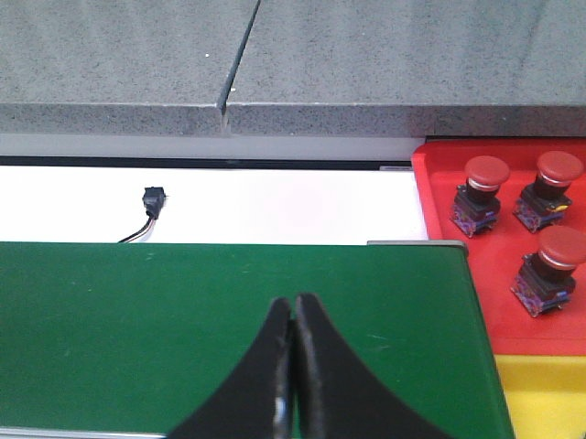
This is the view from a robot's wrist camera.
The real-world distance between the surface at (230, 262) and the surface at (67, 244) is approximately 14 centimeters.
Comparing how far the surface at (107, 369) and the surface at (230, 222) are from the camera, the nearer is the surface at (107, 369).
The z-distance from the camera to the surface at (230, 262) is 35 centimeters.
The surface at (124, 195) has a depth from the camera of 52 centimeters.
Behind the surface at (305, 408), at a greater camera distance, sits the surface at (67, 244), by 29 centimeters.
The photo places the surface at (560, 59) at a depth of 50 centimeters.
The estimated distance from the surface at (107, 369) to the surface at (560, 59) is 54 centimeters.
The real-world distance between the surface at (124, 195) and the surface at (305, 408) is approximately 48 centimeters.
